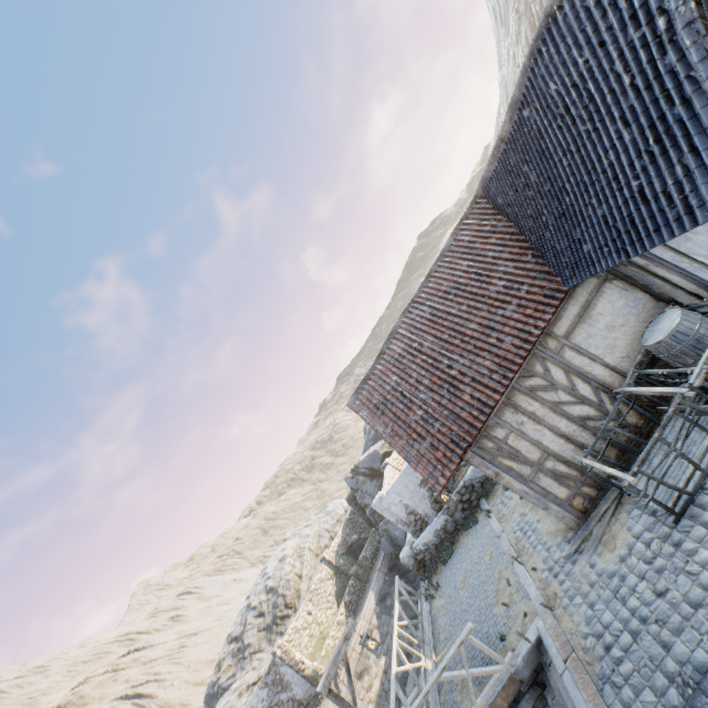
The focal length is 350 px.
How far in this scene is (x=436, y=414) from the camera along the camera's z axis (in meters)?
8.88

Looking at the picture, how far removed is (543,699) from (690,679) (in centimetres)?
405

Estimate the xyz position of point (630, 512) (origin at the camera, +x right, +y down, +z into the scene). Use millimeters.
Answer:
(5296, 3046, 6793)

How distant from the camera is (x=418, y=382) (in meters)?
9.74

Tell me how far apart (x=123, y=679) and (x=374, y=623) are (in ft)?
177

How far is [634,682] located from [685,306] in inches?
255

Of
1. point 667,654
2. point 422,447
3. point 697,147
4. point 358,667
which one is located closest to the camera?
point 697,147

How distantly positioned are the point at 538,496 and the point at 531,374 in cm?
268

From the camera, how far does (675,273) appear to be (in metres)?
6.75

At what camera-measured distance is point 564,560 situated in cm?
759

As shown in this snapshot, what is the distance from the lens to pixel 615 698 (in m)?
5.14

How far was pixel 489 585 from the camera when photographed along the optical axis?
9781 millimetres

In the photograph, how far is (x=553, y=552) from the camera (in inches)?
320

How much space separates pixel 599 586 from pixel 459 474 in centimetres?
438

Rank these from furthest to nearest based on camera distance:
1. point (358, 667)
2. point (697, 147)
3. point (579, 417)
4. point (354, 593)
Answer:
point (354, 593), point (358, 667), point (579, 417), point (697, 147)

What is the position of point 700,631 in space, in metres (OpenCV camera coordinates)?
(4.55, 3.64, 4.65)

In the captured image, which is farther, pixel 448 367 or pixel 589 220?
pixel 448 367

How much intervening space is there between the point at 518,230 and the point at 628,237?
421cm

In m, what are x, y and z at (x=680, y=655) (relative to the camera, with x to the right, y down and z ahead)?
(4.34, 4.00, 4.70)

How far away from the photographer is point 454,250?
35.5 ft

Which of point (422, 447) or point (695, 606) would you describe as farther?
point (422, 447)

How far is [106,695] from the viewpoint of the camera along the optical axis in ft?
155

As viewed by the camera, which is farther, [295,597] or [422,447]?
[295,597]
